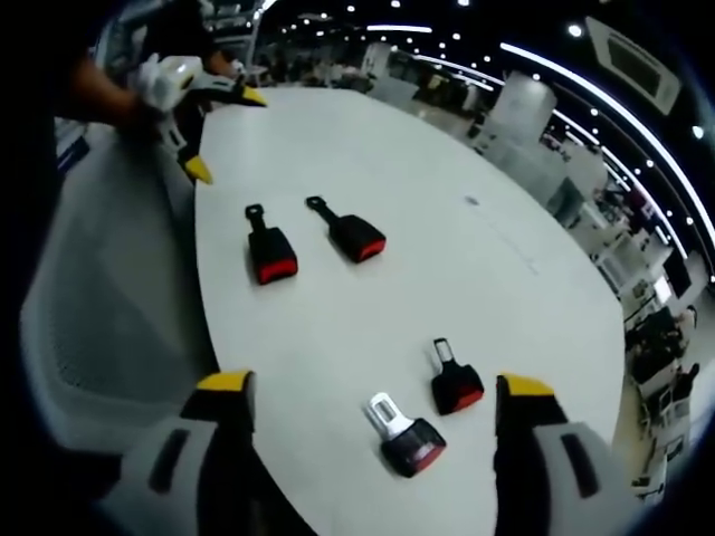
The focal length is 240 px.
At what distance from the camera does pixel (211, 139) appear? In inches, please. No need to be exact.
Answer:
About 19 inches from the camera.
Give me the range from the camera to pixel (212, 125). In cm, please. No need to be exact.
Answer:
The camera is 55 centimeters from pixel (212, 125).
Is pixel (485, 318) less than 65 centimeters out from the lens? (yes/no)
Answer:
Yes
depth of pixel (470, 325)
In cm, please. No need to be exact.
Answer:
Its depth is about 30 centimeters.
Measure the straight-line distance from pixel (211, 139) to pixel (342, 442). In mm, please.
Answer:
It's about 739 millimeters.
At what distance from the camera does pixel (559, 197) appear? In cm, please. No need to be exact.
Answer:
Roughly 163 centimeters.
